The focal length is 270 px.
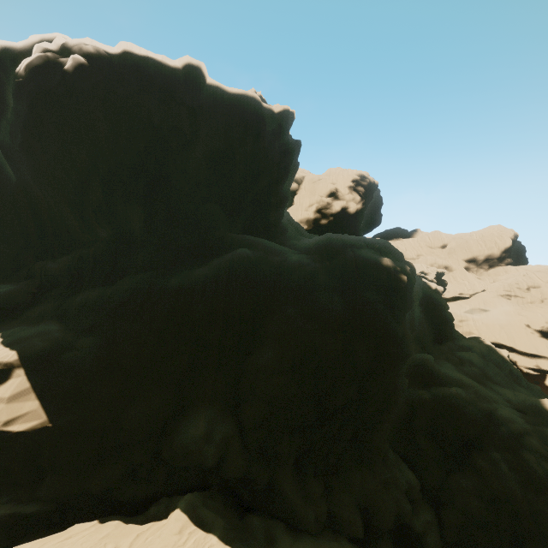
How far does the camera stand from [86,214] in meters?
26.2

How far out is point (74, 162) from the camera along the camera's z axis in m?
23.4

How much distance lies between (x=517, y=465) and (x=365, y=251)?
64.3 feet

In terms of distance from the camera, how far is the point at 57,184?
2414 centimetres

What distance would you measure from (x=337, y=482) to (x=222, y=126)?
35.4 m

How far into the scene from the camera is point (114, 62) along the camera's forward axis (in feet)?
76.9

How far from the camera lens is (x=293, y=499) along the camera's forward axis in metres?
18.2

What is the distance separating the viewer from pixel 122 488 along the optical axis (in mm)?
17828

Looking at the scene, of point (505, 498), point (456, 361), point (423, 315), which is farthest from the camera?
point (423, 315)

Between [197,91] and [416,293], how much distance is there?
31235 millimetres

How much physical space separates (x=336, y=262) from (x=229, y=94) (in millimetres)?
21840

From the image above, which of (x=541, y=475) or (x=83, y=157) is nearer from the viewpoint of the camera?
(x=541, y=475)

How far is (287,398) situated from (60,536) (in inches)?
537

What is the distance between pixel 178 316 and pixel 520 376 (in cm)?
4171

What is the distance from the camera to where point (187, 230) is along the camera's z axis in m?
28.0

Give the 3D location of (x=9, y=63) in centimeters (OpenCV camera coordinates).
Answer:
(-2118, -1685, 2197)

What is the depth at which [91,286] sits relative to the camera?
2567cm

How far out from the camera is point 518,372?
1379 inches

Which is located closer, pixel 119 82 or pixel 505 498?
pixel 505 498

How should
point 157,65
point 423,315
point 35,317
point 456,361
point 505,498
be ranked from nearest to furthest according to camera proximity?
point 505,498
point 35,317
point 157,65
point 456,361
point 423,315

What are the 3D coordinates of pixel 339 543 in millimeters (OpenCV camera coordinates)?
(4184, 17199, 17500)

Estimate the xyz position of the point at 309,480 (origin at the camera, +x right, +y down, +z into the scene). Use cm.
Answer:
(255, 1481, 1962)

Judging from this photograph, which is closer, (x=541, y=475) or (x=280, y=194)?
(x=541, y=475)
